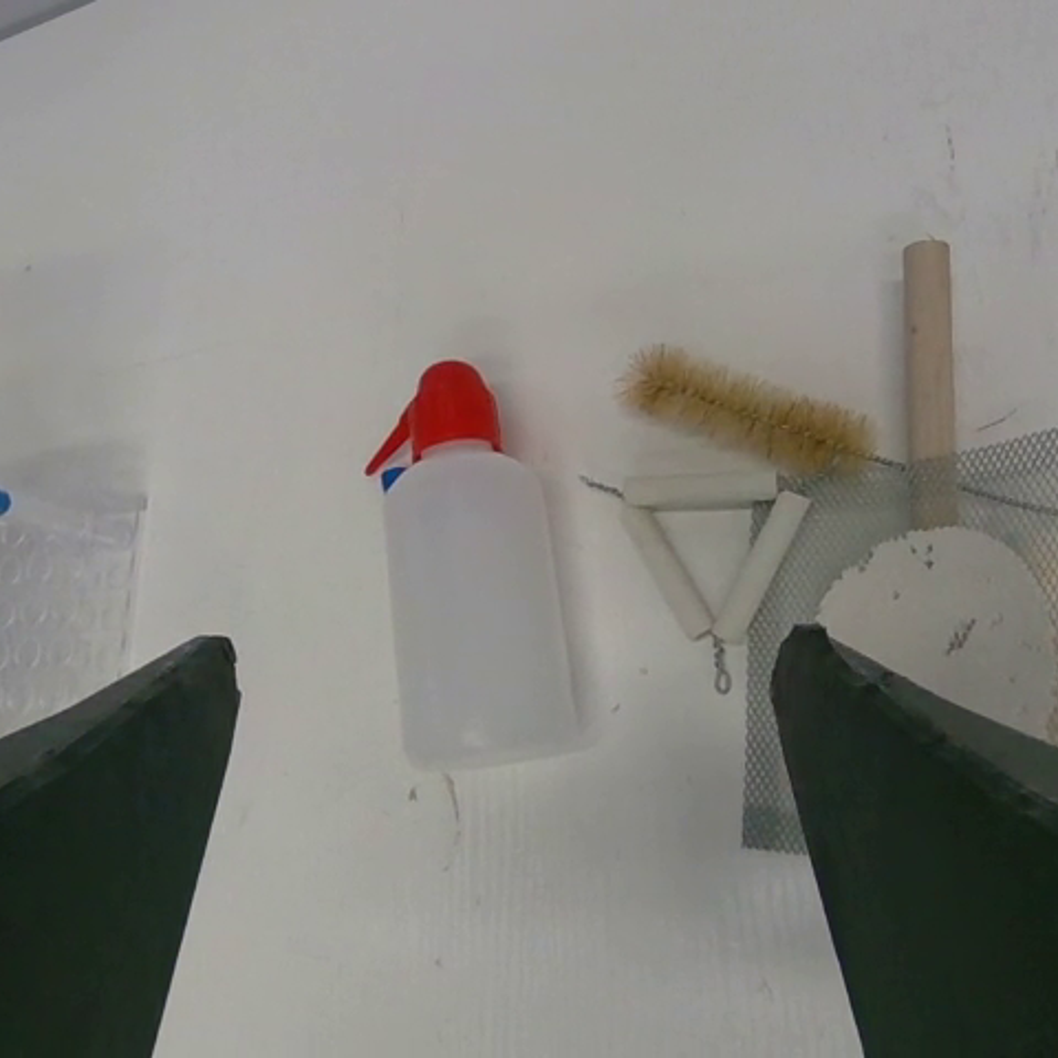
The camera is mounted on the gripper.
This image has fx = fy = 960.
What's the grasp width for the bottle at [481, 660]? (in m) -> 0.058 m wide.
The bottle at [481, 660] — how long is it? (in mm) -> Maybe 149 mm.
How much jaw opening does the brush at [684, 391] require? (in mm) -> Looks like 26 mm.
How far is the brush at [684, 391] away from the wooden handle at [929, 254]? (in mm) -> Around 90 mm.
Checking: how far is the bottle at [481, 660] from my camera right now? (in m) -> 0.313 m.
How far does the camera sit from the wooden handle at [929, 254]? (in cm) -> 30.5 cm, roughly.
